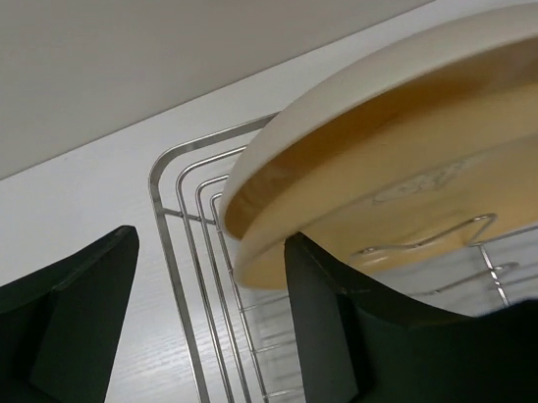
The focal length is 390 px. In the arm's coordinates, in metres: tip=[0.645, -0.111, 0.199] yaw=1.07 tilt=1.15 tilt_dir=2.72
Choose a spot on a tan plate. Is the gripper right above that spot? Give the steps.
Tan plate: at (484, 53)
Spot straight below the gripper: (252, 270)
Error right in the picture ≈ 0.086 m
Error up in the picture ≈ 0.043 m
Picture right, in the arm's axes = (cos(yaw), sin(yaw)) = (cos(1.07), sin(1.07)) = (0.480, 0.877)
Picture up, in the arm's axes = (-sin(yaw), cos(yaw)) = (-0.877, 0.480)
Move = error right * picture right + error up * picture up = 0.086 * (0.480, 0.877) + 0.043 * (-0.877, 0.480) = (0.004, 0.096) m
Goal = tip + move = (0.645, -0.111) + (0.004, 0.096) = (0.649, -0.015) m
Length of the move = sqrt(0.004^2 + 0.096^2) = 0.096 m
Lined up (within 0.02 m)? 0.096 >= 0.02, so no
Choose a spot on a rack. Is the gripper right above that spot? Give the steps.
Rack: at (253, 353)
Spot straight below the gripper: (252, 270)
Error right in the picture ≈ 0.000 m
Error up in the picture ≈ -0.063 m
Picture right, in the arm's axes = (cos(yaw), sin(yaw)) = (cos(1.07), sin(1.07)) = (0.480, 0.877)
Picture up, in the arm's axes = (-sin(yaw), cos(yaw)) = (-0.877, 0.480)
Move = error right * picture right + error up * picture up = 0.000 * (0.480, 0.877) + (-0.063) * (-0.877, 0.480) = (0.055, -0.030) m
Goal = tip + move = (0.645, -0.111) + (0.055, -0.030) = (0.700, -0.141) m
Length of the move = sqrt(0.055^2 + (-0.030)^2) = 0.063 m
Lined up (within 0.02 m)? 0.063 >= 0.02, so no
